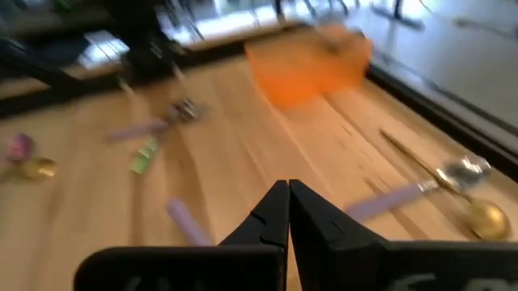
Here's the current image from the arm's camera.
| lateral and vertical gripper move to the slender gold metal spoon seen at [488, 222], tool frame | right by 201 millimeters, then down by 98 millimeters |
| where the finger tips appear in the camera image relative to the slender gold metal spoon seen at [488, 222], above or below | above |
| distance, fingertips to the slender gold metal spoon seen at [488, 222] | 249 millimeters |
